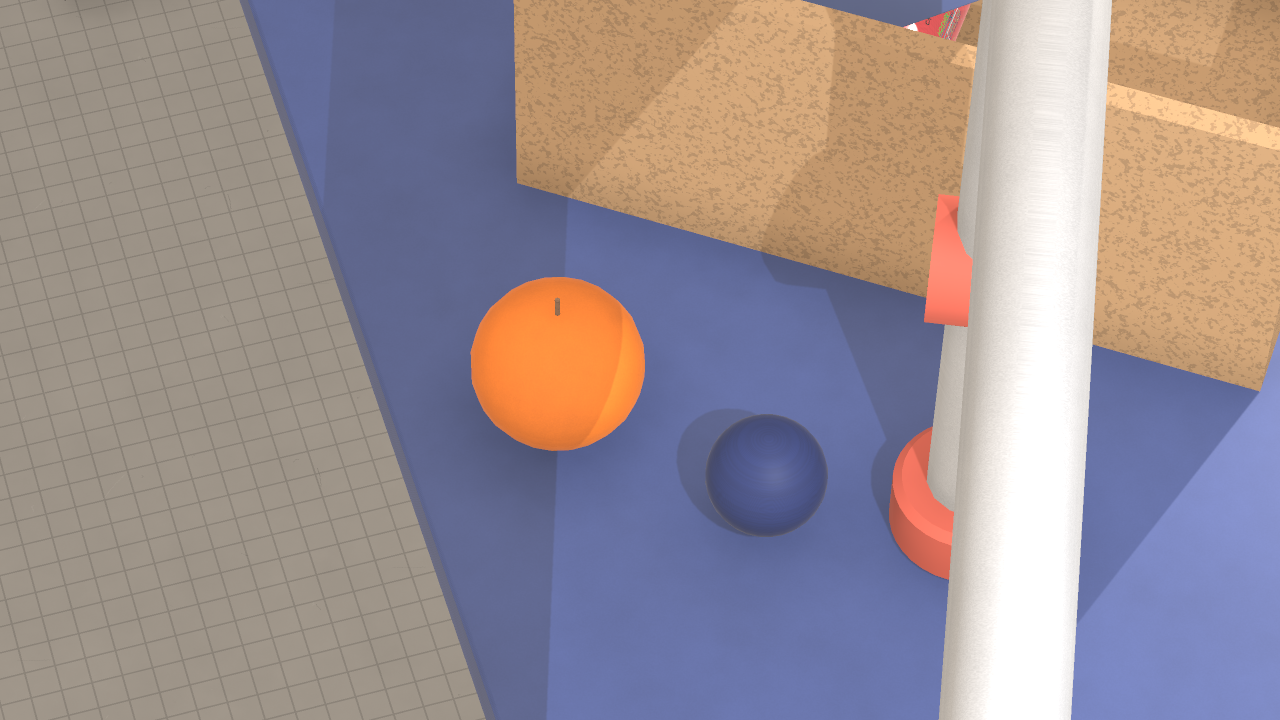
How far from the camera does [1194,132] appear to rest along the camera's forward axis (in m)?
1.790

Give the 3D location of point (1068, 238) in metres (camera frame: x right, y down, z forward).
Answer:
(0.148, -0.042, 1.380)

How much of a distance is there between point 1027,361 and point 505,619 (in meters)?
0.522

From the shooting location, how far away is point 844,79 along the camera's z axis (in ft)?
6.046

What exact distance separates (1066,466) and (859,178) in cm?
56.6

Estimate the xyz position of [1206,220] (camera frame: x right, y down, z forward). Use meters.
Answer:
(0.260, -0.064, 1.831)

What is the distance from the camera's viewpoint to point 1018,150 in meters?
1.396

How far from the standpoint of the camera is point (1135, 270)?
1875 mm

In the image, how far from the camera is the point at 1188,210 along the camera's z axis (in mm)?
1831

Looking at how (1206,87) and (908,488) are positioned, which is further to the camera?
(1206,87)

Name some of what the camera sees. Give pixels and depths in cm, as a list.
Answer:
- ball [766,475]: 181.3 cm

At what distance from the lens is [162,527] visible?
2.799m

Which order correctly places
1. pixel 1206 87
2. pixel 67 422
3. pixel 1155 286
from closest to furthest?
1. pixel 1155 286
2. pixel 1206 87
3. pixel 67 422

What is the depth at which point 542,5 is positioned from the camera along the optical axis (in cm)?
187.6

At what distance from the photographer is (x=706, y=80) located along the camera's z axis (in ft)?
6.157

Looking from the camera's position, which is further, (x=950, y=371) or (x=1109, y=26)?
(x=950, y=371)

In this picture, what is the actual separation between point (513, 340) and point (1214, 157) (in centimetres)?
33.0

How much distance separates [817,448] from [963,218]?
19.2 cm
